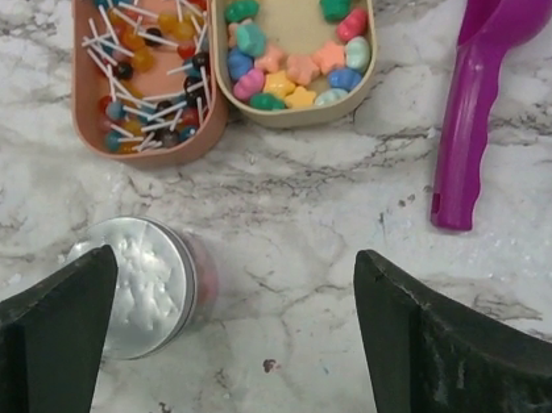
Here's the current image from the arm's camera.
<question>Determine the left-right offset of the silver tin seen at (156, 297) from the fingertips.</question>
<answer>Left: 0.048m</answer>
<question>In order to align with the oval tan bowl seen at (290, 19), should the arm translate left or right?</question>
<answer>Right</answer>
<question>How far ahead of the fingertips, along the gripper's axis, is the silver tin seen at (156, 297)?</question>
<answer>About 0.065m</answer>
